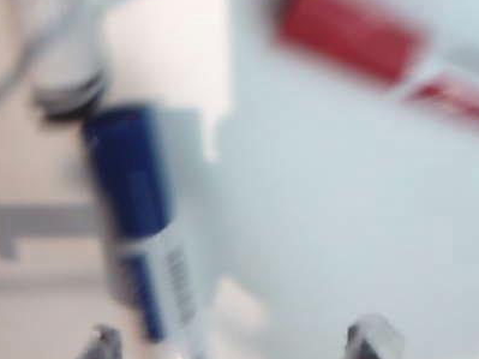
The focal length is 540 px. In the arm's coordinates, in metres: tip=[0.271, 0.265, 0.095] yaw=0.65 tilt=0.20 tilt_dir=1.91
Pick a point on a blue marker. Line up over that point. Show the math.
Blue marker: pixel (143, 229)
Spot straight below the gripper: (245, 176)
Offset right in the image ~ -0.027 m
Offset up in the image ~ -0.011 m
Image right, in the arm's axes = (cos(yaw), sin(yaw)) = (cos(0.65), sin(0.65)) = (0.796, 0.605)
Image up, in the arm's axes = (-sin(yaw), cos(yaw)) = (-0.605, 0.796)
Move = offset right * image right + offset up * image up = -0.027 * (0.796, 0.605) + (-0.011) * (-0.605, 0.796) = (-0.015, -0.025) m
Goal = tip + move = (0.271, 0.265) + (-0.015, -0.025) = (0.256, 0.240) m
Length of the move = sqrt((-0.015)**2 + (-0.025)**2) = 0.029 m
Lined up already (within 0.02 m)? 0.029 >= 0.02, so no
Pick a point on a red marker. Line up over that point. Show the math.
Red marker: pixel (377, 47)
Spot straight below the gripper: (245, 176)
Offset right in the image ~ 0.031 m
Offset up in the image ~ 0.041 m
Image right, in the arm's axes = (cos(yaw), sin(yaw)) = (cos(0.65), sin(0.65)) = (0.796, 0.605)
Image up, in the arm's axes = (-sin(yaw), cos(yaw)) = (-0.605, 0.796)
Move = offset right * image right + offset up * image up = 0.031 * (0.796, 0.605) + 0.041 * (-0.605, 0.796) = (0.000, 0.051) m
Goal = tip + move = (0.271, 0.265) + (0.000, 0.051) = (0.271, 0.316) m
Length of the move = sqrt(0.000**2 + 0.051**2) = 0.051 m
Lined up already (within 0.02 m)? 0.051 >= 0.02, so no
